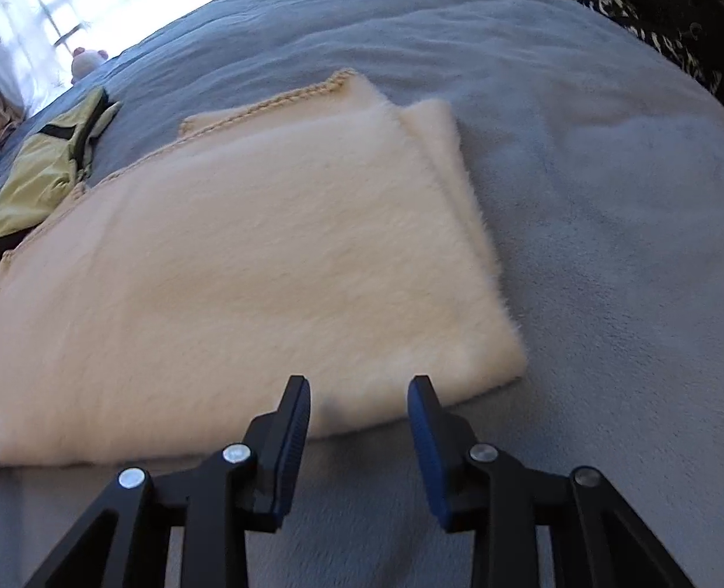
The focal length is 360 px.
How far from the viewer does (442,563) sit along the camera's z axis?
0.114 meters

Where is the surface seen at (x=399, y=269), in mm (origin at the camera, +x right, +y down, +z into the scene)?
(18, -12, 173)

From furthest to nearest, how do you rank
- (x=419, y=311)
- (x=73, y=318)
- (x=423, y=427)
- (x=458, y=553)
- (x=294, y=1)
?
(x=294, y=1), (x=73, y=318), (x=419, y=311), (x=458, y=553), (x=423, y=427)

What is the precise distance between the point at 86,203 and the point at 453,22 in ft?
1.583

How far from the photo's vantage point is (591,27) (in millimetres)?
312

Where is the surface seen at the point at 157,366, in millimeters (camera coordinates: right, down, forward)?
(-107, 38, 163)

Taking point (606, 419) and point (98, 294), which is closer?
point (606, 419)

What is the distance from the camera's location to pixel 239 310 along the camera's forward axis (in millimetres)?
176

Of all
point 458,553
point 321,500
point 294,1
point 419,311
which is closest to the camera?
point 458,553

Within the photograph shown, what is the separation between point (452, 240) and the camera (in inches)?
6.78

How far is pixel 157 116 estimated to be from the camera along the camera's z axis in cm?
37.6

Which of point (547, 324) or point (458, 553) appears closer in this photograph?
point (458, 553)

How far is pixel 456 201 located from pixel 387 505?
0.521ft

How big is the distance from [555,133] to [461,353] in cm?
19.3

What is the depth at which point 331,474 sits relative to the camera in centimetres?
14.3

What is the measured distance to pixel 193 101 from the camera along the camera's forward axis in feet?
1.203

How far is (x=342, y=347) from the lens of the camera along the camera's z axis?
16.2cm

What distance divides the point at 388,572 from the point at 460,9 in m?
0.602

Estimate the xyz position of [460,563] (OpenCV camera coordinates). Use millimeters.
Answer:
(40, 111, 112)

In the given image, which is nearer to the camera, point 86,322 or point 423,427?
point 423,427

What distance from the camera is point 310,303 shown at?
17.4 cm

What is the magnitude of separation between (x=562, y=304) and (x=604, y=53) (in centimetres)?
36.4

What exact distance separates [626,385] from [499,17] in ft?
1.557
